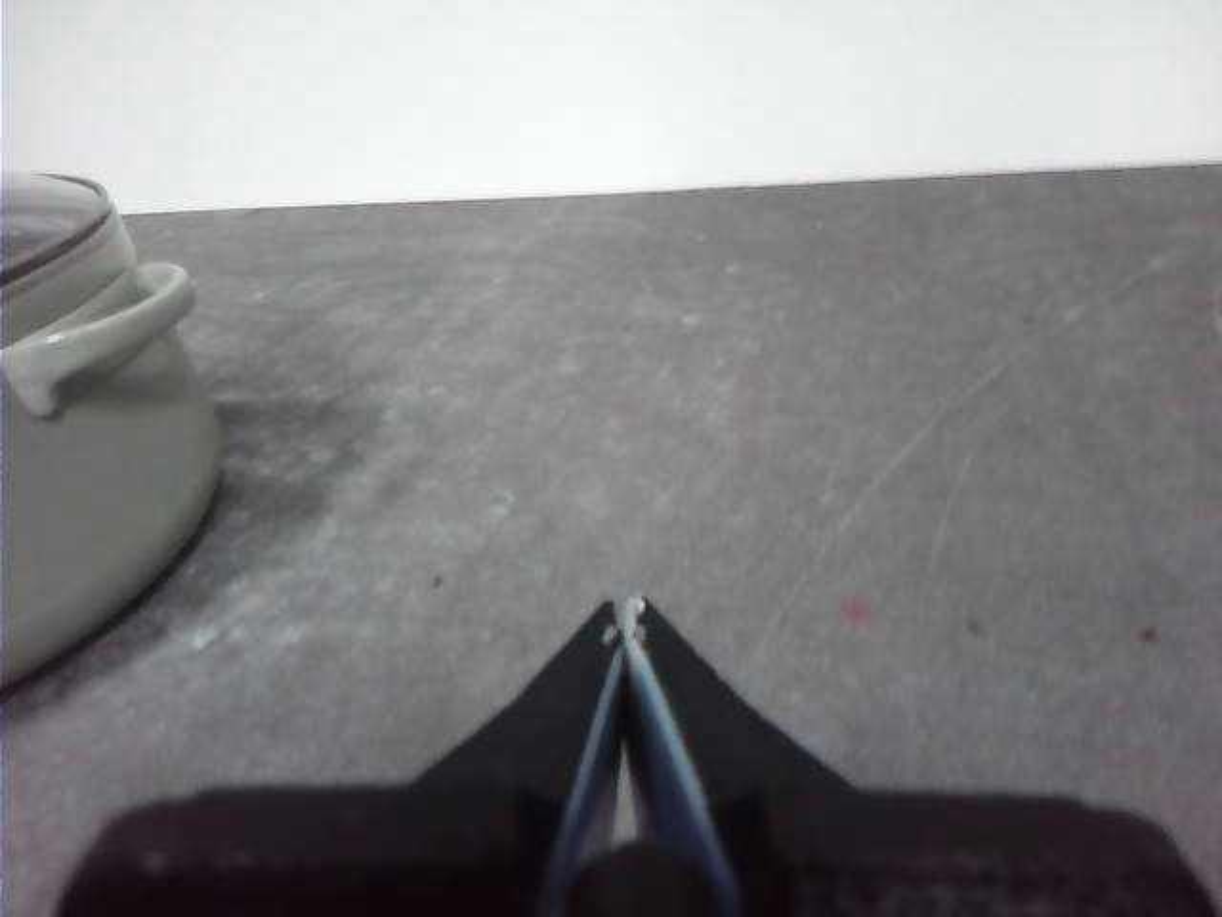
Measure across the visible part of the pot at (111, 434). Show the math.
Actual size ≈ 15.6 cm
Edge pixels: (109, 201), (109, 614)
Size in the image = 614 − 201 = 413 px
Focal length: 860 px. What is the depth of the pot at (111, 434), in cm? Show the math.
Depth = focal length × actual size ÷ size in the image = 860 × 15.6 ÷ 413 = 32.5 cm
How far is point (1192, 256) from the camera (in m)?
0.516
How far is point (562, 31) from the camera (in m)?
0.711
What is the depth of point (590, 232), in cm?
68.1
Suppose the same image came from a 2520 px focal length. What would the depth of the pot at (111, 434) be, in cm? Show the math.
Depth = focal length × actual size ÷ size in the image = 2520 × 15.6 ÷ 413 = 95.2 cm
